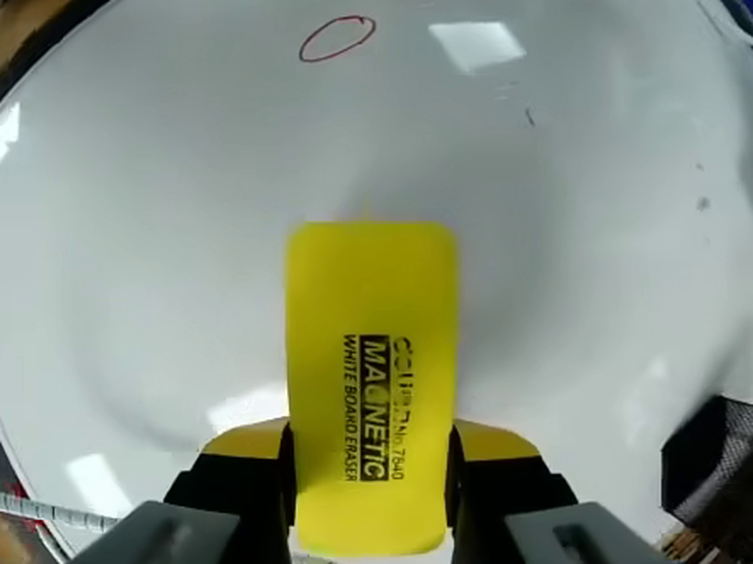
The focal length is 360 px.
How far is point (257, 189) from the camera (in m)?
0.16
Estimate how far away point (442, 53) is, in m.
0.16
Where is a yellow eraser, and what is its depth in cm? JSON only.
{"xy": [371, 286], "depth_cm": 9.3}
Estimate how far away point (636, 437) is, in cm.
15.4
